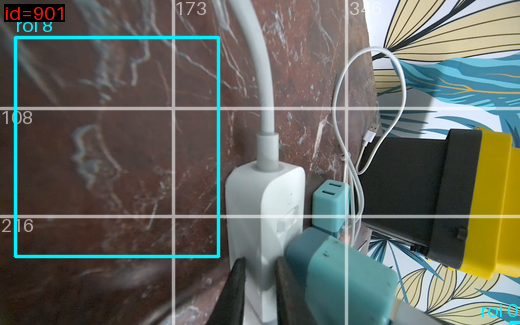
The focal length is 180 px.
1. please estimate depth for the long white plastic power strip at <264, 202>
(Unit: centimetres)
7.9
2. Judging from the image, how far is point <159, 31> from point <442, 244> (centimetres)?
33.5
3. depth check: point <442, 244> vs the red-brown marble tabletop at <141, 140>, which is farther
point <442, 244>
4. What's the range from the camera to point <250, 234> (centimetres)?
8.4
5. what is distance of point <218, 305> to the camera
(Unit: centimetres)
6.4
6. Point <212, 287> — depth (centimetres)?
9.8
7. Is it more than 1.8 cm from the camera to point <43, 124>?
yes
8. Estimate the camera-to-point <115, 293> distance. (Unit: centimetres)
6.3
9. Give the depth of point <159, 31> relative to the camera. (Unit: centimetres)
6.0
